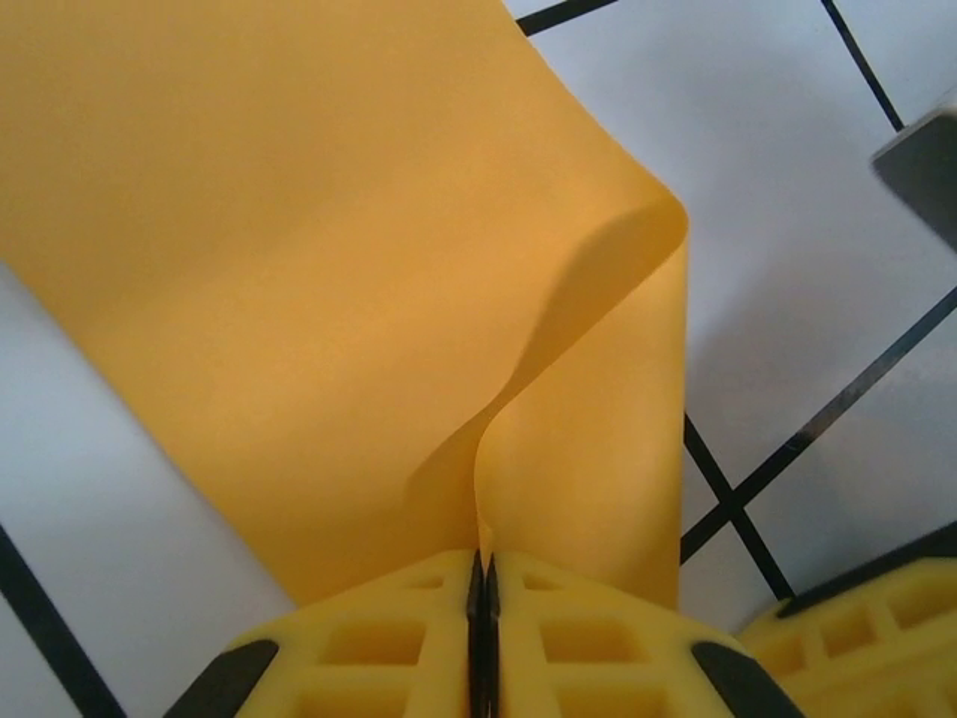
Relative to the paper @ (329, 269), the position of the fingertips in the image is lower.
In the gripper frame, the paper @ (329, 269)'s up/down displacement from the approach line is 0.04 metres up.
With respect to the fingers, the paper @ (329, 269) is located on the left.
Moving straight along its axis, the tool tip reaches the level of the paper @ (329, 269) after 0.02 metres.
